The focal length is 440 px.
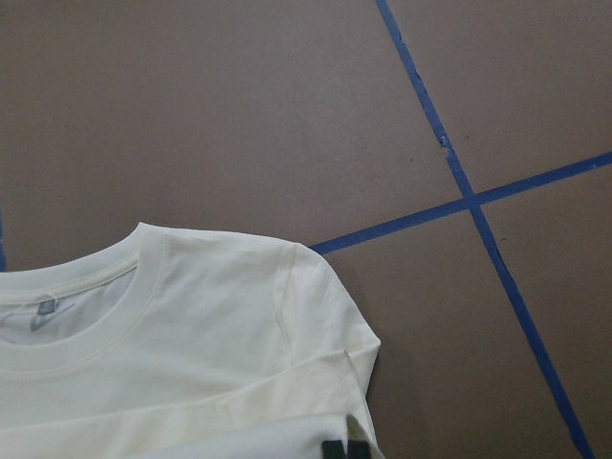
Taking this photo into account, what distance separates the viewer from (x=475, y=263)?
13.99 inches

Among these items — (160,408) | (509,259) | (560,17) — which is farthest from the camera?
(560,17)

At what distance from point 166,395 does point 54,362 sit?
3.57 inches

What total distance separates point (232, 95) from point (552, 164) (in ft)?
0.952

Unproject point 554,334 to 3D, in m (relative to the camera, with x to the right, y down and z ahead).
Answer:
(0.188, 0.081, 0.336)

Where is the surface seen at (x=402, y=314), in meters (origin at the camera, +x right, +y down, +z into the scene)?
(0.074, 0.067, 0.346)

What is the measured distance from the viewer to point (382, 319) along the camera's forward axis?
346mm

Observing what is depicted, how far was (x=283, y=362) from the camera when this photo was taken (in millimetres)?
338

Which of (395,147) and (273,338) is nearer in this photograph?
(273,338)

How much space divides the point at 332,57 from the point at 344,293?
22.6cm

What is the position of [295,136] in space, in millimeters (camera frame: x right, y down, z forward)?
(-11, -83, 398)

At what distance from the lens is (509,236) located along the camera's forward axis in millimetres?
361

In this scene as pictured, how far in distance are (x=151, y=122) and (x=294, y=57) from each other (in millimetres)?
147

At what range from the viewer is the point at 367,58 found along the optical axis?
419mm

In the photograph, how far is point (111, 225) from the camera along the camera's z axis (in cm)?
37.9

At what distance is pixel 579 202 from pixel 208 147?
0.321 metres

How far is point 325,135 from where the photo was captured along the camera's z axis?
1.301 feet

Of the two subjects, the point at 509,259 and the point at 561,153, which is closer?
the point at 509,259

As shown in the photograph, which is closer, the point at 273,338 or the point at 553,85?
the point at 273,338

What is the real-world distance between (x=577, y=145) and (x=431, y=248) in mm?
161

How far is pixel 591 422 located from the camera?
0.316 m

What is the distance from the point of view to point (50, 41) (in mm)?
442

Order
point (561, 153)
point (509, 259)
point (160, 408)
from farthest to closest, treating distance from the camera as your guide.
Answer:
1. point (561, 153)
2. point (509, 259)
3. point (160, 408)
